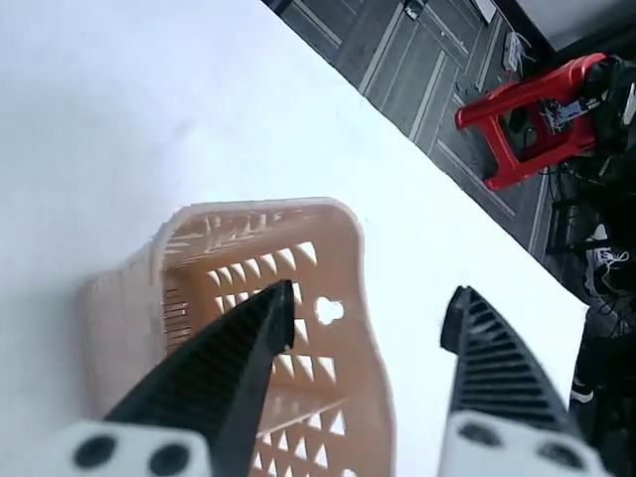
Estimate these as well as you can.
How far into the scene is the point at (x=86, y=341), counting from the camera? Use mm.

About 252 mm

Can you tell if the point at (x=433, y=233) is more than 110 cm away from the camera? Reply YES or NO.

NO

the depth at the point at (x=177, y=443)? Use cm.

About 7.4 cm

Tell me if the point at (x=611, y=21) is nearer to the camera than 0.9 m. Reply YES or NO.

NO

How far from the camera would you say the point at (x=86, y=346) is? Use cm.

About 25.1 cm

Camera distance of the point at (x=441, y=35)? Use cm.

About 164.8 cm

